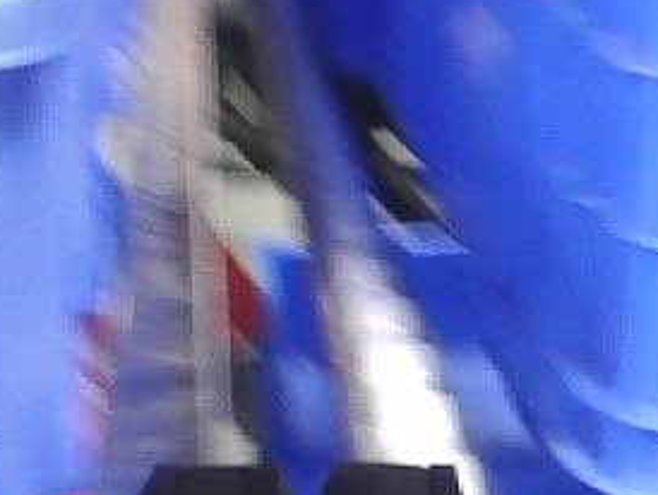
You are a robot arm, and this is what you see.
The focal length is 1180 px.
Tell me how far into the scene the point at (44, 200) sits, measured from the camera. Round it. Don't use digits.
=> Twenty-seven centimetres
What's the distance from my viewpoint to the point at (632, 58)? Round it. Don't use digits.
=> Thirty-two centimetres
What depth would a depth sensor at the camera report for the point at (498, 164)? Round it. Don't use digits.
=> Forty-six centimetres
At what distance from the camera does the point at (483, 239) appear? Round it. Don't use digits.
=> Forty-nine centimetres
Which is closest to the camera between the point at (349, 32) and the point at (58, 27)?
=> The point at (58, 27)
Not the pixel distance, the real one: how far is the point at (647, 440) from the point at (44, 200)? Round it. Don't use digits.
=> Nineteen centimetres
